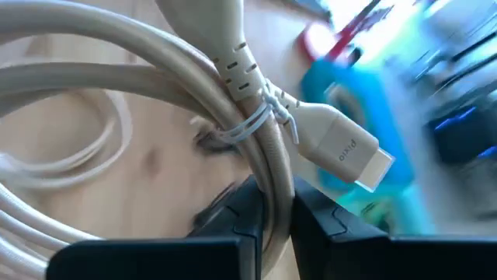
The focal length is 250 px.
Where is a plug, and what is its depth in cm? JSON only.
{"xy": [337, 144], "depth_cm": 8.7}
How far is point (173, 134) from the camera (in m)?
0.354
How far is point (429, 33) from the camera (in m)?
3.298
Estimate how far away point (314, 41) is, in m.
0.596
